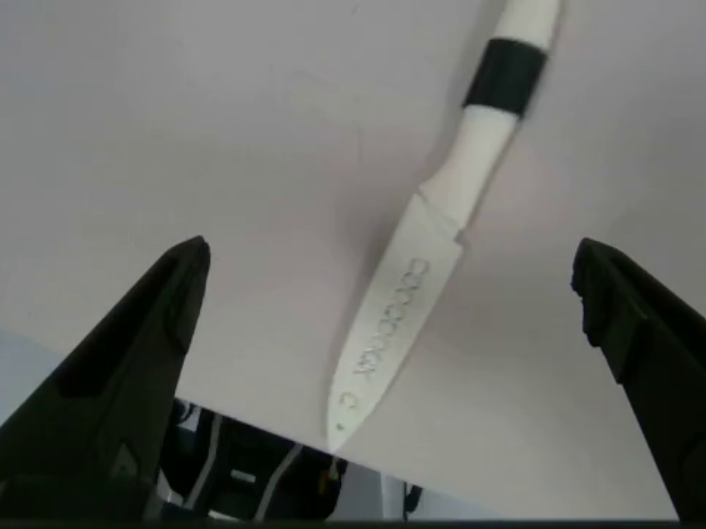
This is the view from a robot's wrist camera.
In this image, is the spot at (171,165) over 30 cm away from the camera? Answer yes or no. -> no
What depth does the camera see the white knife at (440,221) at? -> 16.2 cm
Estimate the camera's range to the spot at (319,362). -> 18.5 cm
need distance the spot at (309,269) to the white knife at (440,221) -> 5.1 cm
Depth of the spot at (309,269) from the viewer? -> 17.9 cm
Tell me the distance from the camera to the spot at (140,343). -> 8.7 cm
Work out how far the spot at (72,249) is from the camera's viewpoint. -> 19.2 cm
